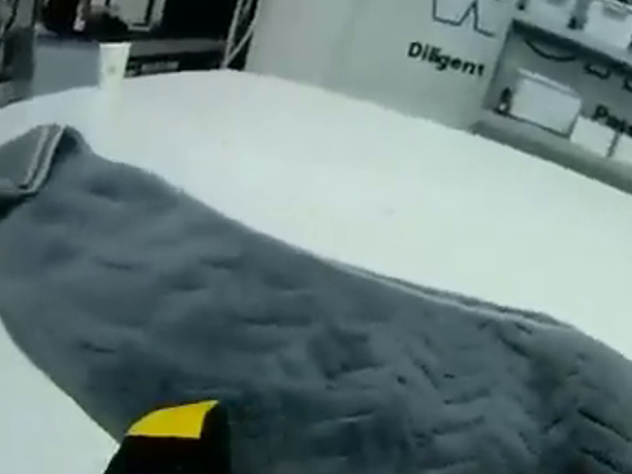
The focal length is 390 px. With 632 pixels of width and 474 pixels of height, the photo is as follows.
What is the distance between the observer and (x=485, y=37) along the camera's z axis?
6.809 ft

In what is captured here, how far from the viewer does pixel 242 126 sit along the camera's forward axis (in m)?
0.53

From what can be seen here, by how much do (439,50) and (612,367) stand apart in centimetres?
251.9

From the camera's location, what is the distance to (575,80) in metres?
1.89

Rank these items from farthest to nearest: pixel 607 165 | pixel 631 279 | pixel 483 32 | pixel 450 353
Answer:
pixel 483 32, pixel 607 165, pixel 631 279, pixel 450 353

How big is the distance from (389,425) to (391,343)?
5.3 cm

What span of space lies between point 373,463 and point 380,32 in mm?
2655

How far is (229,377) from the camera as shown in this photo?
160mm

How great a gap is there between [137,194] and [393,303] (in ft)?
0.68

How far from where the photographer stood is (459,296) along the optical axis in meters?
0.24

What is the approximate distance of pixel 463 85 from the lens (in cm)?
225.3

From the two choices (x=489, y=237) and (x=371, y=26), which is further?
(x=371, y=26)

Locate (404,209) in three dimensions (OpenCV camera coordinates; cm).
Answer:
(8.4, -2.7, 36.7)

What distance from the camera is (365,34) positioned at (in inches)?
93.13

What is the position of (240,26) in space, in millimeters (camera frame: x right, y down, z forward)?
(-622, -1421, 2424)

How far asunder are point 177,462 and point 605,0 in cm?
209.8

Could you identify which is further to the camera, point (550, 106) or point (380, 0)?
point (380, 0)

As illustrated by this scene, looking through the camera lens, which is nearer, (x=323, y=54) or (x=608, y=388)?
(x=608, y=388)

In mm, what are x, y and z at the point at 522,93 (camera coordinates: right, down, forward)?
(1066, -795, 1786)

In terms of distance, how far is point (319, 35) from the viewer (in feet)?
7.89

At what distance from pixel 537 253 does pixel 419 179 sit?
176 mm

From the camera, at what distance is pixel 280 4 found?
7.796 feet

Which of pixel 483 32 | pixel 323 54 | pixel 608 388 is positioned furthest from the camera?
pixel 323 54
